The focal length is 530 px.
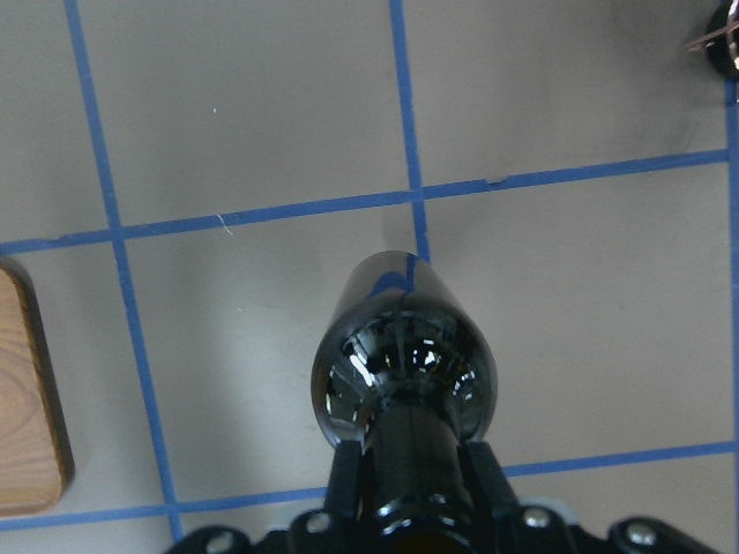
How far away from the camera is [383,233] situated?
0.42m

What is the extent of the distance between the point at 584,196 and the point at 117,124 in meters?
0.37

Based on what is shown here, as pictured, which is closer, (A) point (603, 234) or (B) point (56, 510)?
(A) point (603, 234)

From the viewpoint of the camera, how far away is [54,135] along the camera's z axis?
0.41 meters

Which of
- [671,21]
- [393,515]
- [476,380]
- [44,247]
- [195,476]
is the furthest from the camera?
[195,476]

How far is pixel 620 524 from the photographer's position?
4.17 inches

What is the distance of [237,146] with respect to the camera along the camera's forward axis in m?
0.41

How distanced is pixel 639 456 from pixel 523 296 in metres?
0.17

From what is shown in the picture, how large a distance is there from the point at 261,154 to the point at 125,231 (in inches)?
4.97

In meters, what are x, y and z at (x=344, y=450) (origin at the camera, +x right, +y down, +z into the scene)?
(-0.009, 0.049, 0.148)

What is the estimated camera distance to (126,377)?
0.44 m

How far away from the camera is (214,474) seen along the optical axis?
0.46 metres

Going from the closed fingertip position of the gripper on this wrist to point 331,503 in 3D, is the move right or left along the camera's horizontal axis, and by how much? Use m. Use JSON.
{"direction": "left", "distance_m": 0.021}

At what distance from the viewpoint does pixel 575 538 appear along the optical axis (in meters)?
0.11

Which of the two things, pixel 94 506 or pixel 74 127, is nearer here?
pixel 74 127

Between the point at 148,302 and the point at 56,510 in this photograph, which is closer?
the point at 148,302

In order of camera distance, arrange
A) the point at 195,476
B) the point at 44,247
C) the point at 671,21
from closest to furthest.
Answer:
the point at 671,21
the point at 44,247
the point at 195,476

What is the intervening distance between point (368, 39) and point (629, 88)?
0.653ft

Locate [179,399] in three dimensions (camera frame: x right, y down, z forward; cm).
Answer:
(-16.4, 10.6, 44.5)

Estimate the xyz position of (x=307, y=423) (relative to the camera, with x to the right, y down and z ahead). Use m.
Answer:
(-0.057, 0.125, 0.446)

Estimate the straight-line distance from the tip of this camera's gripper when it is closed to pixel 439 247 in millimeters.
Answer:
275

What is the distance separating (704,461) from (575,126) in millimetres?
299

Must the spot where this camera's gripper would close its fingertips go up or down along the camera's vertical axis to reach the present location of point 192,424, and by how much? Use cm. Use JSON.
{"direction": "down", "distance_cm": 6.7}

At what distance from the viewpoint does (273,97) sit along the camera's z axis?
0.41m

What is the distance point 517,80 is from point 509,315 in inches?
7.13

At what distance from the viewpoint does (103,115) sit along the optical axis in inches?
16.16

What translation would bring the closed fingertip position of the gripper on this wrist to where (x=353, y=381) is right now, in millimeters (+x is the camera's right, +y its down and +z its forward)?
(-19, -21, 36)
